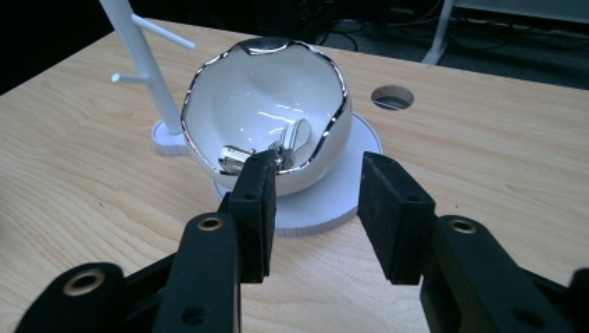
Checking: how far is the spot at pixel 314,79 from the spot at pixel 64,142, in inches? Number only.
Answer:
12.8
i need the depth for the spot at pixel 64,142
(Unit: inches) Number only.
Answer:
14.6
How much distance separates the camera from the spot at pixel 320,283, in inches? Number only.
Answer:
8.9
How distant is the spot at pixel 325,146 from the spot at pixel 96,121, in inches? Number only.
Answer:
13.3
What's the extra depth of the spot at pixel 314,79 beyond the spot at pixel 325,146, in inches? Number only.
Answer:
2.1
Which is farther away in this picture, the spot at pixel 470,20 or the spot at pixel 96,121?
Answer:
spot at pixel 470,20
